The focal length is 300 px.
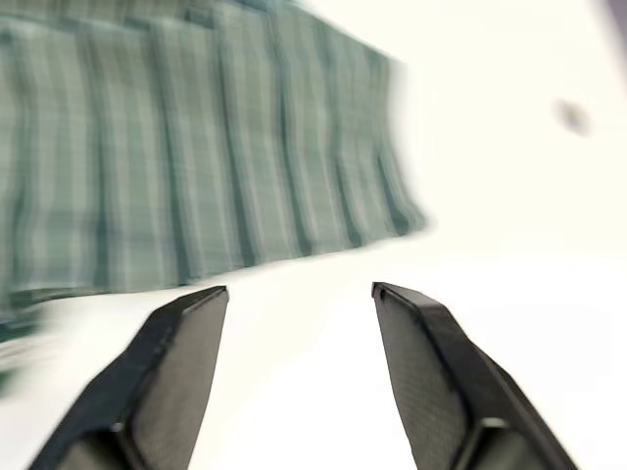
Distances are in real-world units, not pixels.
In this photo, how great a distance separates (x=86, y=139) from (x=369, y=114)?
0.218 m

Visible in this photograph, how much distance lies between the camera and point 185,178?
199 mm

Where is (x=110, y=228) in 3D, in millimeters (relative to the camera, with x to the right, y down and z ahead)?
(-118, -17, 176)

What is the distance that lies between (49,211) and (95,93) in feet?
0.269

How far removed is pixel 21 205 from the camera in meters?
0.162

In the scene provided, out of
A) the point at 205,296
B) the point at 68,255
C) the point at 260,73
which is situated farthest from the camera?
the point at 260,73

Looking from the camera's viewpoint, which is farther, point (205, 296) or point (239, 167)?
point (239, 167)

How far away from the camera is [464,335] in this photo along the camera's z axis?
65mm

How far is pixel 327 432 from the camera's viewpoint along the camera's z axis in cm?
18.5

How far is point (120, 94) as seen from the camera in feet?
0.633

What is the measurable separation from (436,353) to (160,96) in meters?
0.229

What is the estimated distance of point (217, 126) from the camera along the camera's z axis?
214 mm

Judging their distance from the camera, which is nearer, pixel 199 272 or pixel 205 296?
pixel 205 296

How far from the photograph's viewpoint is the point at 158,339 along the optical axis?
64mm

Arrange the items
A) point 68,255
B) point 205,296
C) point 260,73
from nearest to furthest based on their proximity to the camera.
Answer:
1. point 205,296
2. point 68,255
3. point 260,73

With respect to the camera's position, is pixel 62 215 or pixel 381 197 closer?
pixel 62 215

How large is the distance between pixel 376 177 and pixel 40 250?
23.5cm

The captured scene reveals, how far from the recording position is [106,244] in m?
0.173

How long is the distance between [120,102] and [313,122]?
0.451 feet

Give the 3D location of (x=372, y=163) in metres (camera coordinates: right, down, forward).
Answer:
(0.055, -0.083, 0.260)

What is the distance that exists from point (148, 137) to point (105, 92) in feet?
0.119

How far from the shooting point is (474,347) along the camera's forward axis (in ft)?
0.205

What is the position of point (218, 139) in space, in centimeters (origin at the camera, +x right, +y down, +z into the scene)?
(-6.5, -8.5, 21.4)
